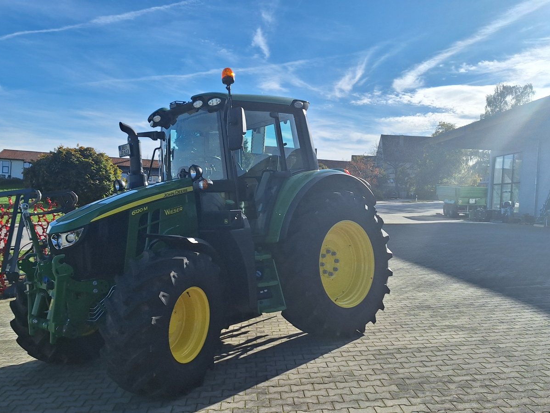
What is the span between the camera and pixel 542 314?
5.65 m

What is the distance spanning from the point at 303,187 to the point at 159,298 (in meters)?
2.07

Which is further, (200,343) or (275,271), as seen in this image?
(275,271)

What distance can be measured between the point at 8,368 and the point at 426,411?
3703mm

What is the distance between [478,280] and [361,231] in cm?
366

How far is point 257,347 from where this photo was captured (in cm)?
461

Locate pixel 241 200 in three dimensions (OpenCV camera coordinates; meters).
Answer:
(-0.33, -0.06, 4.47)

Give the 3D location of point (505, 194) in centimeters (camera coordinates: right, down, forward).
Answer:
(1182, -60, 2385)

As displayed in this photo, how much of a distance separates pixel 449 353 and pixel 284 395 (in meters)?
1.81

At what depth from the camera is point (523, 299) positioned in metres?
6.37

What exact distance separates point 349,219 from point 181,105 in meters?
2.19

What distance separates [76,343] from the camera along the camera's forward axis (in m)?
4.10

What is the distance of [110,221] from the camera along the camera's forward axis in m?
3.59

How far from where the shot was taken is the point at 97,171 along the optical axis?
18773mm

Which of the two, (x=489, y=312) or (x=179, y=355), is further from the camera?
(x=489, y=312)

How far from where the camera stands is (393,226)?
18312 millimetres

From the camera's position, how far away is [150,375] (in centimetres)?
314

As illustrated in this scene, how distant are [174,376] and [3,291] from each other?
5.37 meters

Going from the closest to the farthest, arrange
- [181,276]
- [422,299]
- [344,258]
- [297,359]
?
[181,276], [297,359], [344,258], [422,299]

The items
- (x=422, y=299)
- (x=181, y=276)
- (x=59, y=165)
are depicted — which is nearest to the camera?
(x=181, y=276)

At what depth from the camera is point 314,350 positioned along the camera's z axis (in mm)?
4475

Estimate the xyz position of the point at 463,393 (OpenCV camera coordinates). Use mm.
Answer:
(1419, 1410, 3494)
